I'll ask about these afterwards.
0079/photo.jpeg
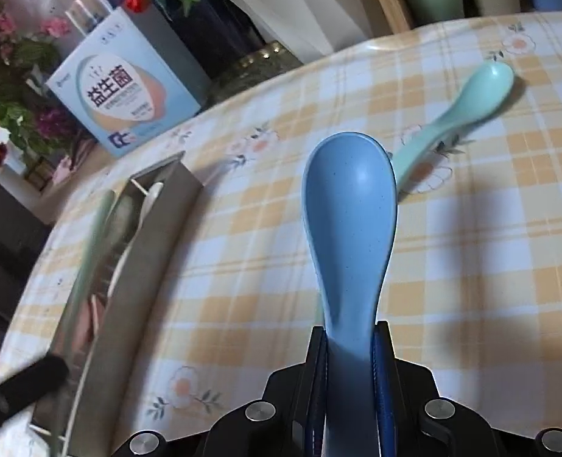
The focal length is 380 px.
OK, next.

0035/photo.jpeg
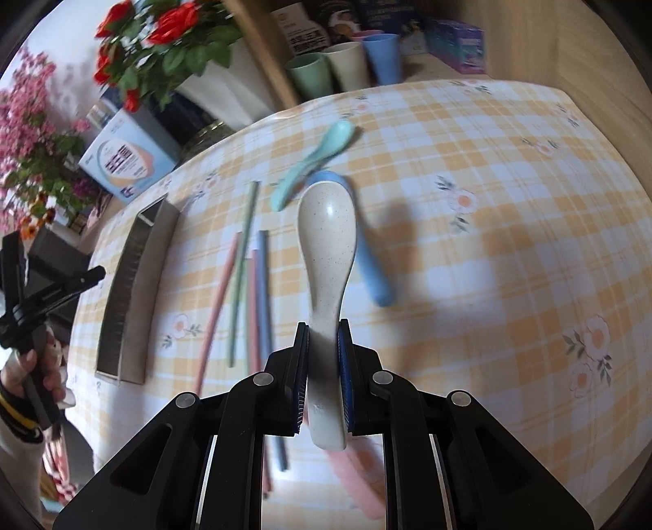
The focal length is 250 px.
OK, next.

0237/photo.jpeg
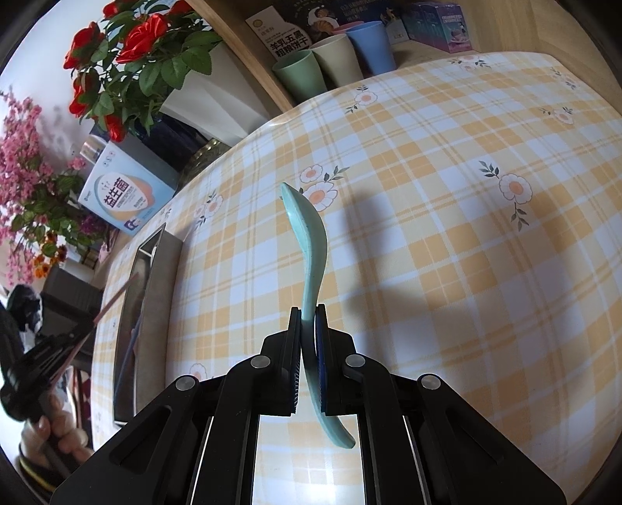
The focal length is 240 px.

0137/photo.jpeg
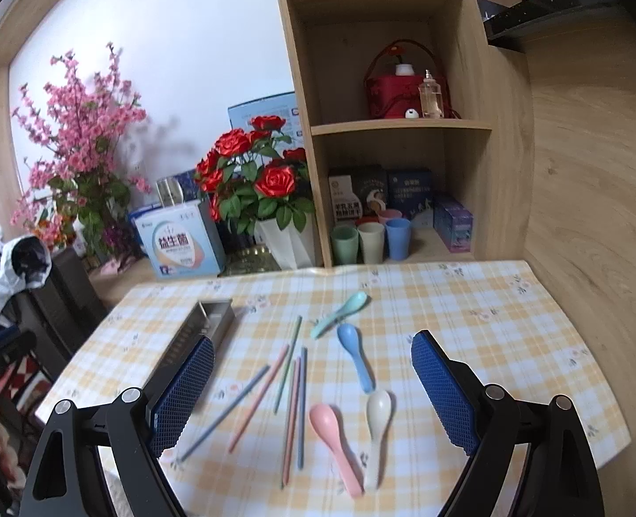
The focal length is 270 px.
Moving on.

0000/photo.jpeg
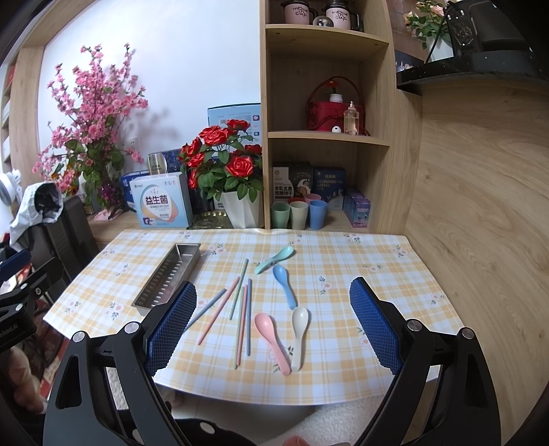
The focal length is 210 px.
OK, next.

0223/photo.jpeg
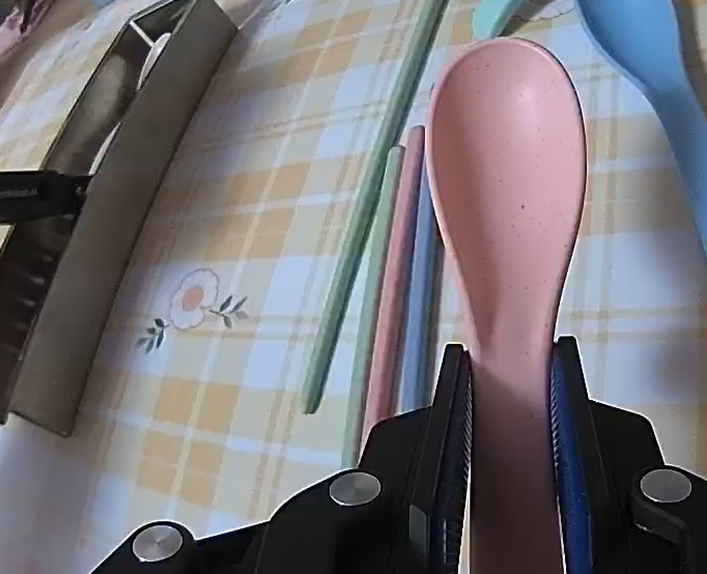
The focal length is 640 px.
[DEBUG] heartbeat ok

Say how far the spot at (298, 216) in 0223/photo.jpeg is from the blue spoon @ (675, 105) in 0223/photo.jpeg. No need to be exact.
16 cm
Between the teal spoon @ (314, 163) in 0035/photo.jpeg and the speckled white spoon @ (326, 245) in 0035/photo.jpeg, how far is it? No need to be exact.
I'd say 18 cm.
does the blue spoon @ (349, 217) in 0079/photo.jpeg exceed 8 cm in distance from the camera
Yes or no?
Yes.
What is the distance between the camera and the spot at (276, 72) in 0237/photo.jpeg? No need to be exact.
The camera is 29 cm from the spot at (276, 72) in 0237/photo.jpeg.
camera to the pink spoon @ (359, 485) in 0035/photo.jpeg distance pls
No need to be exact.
Close to 12 cm.
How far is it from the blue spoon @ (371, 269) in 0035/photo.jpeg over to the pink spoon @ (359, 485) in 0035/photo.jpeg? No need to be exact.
My estimate is 15 cm.
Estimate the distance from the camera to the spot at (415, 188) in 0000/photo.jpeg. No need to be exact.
Around 64 cm.
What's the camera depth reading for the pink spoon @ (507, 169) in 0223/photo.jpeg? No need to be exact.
Looks like 13 cm.
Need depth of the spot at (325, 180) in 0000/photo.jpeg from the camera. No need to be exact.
It's about 94 cm away.
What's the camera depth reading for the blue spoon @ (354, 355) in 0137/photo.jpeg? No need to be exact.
The camera is 43 cm from the blue spoon @ (354, 355) in 0137/photo.jpeg.
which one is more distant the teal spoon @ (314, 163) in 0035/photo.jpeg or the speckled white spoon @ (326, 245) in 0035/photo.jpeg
The teal spoon is further.
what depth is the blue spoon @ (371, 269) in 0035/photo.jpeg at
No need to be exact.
It's about 18 cm away.
